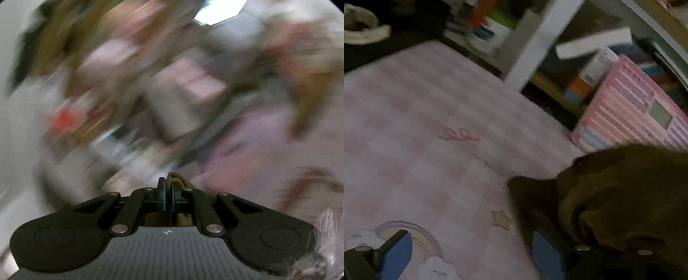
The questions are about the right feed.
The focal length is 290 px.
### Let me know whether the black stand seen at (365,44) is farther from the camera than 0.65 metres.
no

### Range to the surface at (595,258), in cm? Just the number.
9.2

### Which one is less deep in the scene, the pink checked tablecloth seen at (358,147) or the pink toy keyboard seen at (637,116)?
pink checked tablecloth

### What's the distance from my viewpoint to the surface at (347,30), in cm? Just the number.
34.4

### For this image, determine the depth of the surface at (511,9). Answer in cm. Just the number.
65.5

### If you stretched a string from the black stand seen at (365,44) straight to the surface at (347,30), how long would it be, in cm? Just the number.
4.4

